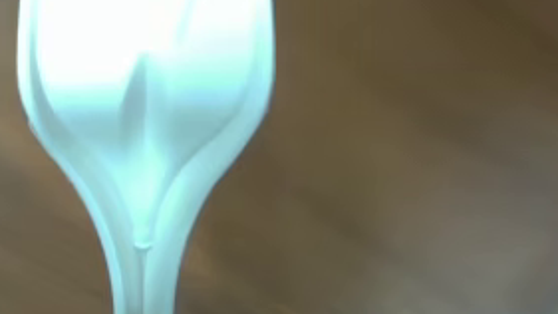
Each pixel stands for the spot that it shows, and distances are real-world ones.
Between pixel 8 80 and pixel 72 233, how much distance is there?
5.7cm

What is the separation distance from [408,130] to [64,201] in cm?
12.8

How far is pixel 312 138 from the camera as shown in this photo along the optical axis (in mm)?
240

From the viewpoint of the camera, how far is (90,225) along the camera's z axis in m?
0.218

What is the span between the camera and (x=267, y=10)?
22.7cm

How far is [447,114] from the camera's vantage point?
0.840ft

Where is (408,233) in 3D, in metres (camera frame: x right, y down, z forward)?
(0.047, 0.029, 0.258)

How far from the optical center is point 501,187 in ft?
0.880

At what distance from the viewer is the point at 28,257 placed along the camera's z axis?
21.2 cm

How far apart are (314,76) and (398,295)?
0.091 metres

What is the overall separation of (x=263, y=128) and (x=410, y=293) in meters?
0.088

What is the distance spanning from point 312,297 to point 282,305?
0.012 meters

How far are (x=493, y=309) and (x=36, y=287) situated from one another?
17.8 centimetres

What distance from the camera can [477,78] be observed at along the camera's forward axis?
0.258m

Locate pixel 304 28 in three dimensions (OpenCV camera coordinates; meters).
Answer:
(0.008, -0.045, 0.233)

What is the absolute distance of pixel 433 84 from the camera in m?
0.252

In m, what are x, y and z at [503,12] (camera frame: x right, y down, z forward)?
(0.080, -0.053, 0.257)

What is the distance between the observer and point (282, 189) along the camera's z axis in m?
0.239
